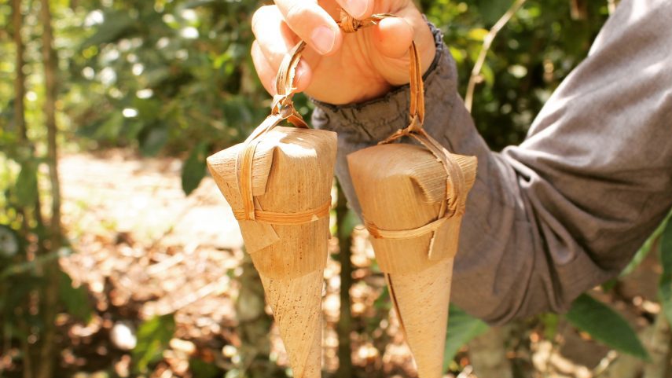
In this picture, how far from the camera is the leaf-wrapped cone near x=289, y=243? Roughly is fine. Tell me briefly. Answer: Estimated at 703 mm.
Depth order question: does pixel x=615, y=78 come after the shirt cuff going away from the camera? Yes or no? Answer: yes
How far off is pixel x=670, y=82 from whoever took this picture? Roughly is fine. Answer in a sentence. Answer: I'd say 921 mm.
I'm checking: pixel x=387, y=112 further than 500 mm from the camera? Yes or no? Answer: yes
How far is pixel x=297, y=343 from me, looking through this camera? Roughly is fine. Tell me briefly. Answer: Estimated at 726 mm.
